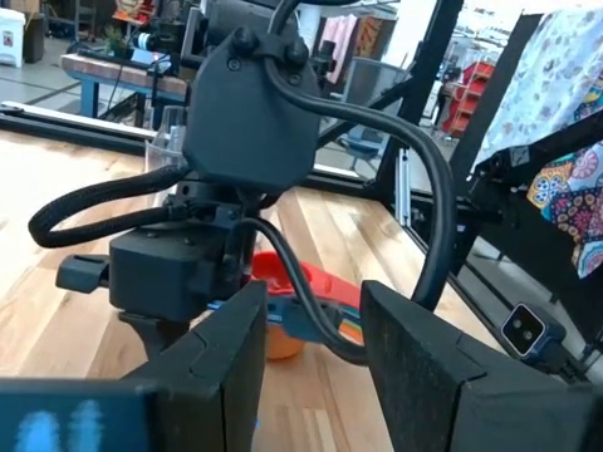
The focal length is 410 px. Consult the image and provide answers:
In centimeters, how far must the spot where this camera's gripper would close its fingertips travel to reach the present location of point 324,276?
25.2

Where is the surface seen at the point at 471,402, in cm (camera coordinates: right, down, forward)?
(2.4, 2.5, 5.7)

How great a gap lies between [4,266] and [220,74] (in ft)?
1.034

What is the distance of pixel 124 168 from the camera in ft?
2.098

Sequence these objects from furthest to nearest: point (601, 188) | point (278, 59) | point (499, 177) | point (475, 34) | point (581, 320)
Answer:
point (475, 34) > point (581, 320) > point (601, 188) > point (499, 177) > point (278, 59)

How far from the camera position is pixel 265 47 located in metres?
0.180

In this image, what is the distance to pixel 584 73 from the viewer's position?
7.203 ft

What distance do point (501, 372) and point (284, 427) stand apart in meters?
0.259

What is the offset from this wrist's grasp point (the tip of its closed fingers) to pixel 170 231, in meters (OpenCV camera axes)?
(-0.076, -0.017, 0.105)

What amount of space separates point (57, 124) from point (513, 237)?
10.911 ft

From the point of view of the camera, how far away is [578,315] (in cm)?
249.1

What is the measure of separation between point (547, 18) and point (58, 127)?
286.8cm

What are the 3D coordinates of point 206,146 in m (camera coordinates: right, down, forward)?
(-0.041, -0.034, 0.175)

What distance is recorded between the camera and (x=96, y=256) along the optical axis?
262mm

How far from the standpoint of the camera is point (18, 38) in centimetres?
464.8

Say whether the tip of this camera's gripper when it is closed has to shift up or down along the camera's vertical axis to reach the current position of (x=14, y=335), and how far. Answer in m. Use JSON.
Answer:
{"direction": "down", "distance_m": 0.063}

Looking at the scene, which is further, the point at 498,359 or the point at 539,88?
the point at 539,88

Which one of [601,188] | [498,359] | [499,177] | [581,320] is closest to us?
[498,359]

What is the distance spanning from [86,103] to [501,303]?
268.1 centimetres

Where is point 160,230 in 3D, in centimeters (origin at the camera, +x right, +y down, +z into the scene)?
(-7.6, 0.2, 21.6)

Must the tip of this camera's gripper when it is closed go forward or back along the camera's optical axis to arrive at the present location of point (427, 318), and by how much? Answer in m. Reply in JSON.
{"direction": "back", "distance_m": 0.027}

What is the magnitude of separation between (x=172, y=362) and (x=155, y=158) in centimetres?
43.5

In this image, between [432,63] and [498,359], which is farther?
[432,63]

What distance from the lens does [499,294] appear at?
2845 mm

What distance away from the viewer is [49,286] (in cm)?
35.0

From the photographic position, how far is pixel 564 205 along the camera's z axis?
2581 mm
